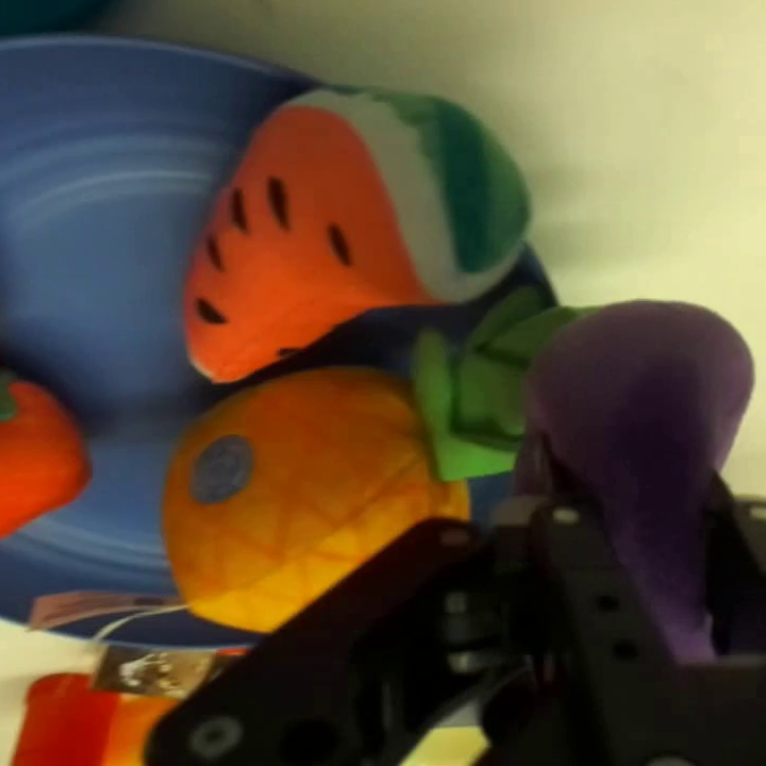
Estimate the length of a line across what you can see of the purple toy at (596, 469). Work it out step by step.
Actual size ≈ 3.8 cm
Opposite edges: (519, 457), (707, 486)
Size in the image = sqrt((707 - 519)^2 + (486 - 457)^2) = 190 px
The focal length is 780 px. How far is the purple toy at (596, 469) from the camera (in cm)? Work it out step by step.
Depth = focal length * actual size / size in the image = 780 * 3.8 / 190 = 15.6 cm
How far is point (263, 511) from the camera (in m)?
0.224
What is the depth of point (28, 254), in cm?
23.8
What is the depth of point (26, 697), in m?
0.387
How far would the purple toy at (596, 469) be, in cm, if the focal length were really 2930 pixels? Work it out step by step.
Depth = focal length * actual size / size in the image = 2930 * 3.8 / 190 = 58.6 cm
